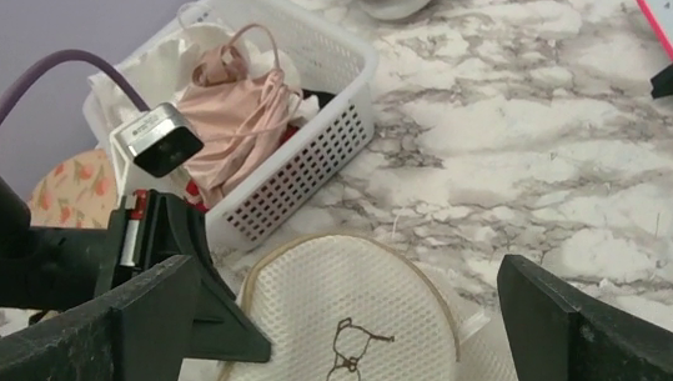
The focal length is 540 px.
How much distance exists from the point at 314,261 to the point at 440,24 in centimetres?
41.8

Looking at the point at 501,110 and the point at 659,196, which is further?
the point at 501,110

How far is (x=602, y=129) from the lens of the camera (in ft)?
1.577

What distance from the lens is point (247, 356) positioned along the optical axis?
331 millimetres

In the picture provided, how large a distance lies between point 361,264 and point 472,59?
1.115 feet

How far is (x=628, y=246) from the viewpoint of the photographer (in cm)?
41.2

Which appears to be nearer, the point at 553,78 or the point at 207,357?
the point at 207,357

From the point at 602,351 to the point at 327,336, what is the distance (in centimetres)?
28.1

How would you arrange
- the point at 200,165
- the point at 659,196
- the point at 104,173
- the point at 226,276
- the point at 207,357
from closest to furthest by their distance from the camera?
the point at 207,357 → the point at 659,196 → the point at 200,165 → the point at 226,276 → the point at 104,173

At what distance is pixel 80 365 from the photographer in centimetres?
9.0

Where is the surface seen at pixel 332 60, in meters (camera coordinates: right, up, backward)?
(-0.003, 0.140, -0.587)

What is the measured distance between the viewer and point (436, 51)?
63.5 cm

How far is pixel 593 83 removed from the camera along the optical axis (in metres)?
0.514

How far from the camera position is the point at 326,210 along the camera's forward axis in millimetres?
567

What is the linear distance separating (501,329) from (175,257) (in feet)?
1.012

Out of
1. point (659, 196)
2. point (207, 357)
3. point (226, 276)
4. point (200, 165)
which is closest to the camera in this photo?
point (207, 357)

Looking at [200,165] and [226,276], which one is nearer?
[200,165]

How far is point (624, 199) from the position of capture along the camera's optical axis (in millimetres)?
435

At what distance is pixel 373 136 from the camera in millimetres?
599

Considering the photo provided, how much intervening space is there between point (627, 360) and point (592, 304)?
0.028 meters

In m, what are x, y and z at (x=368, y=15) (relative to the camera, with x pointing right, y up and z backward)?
(0.045, 0.237, -0.734)

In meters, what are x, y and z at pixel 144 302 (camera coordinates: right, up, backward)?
(-0.040, -0.023, -0.115)

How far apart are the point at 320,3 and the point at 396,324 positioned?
1.917 feet
